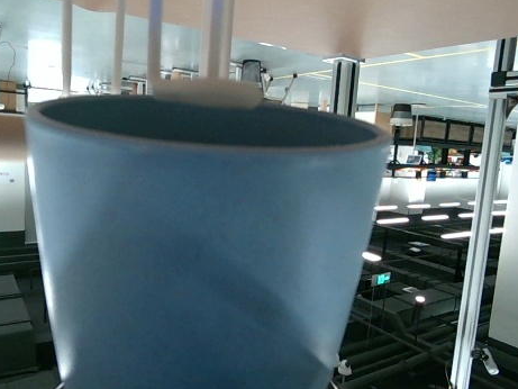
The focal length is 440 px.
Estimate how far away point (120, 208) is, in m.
0.079
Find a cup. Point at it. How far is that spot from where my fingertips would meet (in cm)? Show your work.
Where the fingertips would meet: pixel (204, 362), depth ≈ 16.4 cm
Cup: pixel (207, 283), depth ≈ 8.3 cm
Forward = object depth - fingertip depth = 8.3 - 16.4 = -8.1 cm
Right of the fingertips ≈ 0.6 cm
Down from the fingertips ≈ -4.6 cm
Total distance = √(forward² + right² + down²) = √((-8.1)² + 0.6² + (-4.6)²) = 9.3 cm
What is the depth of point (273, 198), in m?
0.078
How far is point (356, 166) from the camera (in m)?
0.083
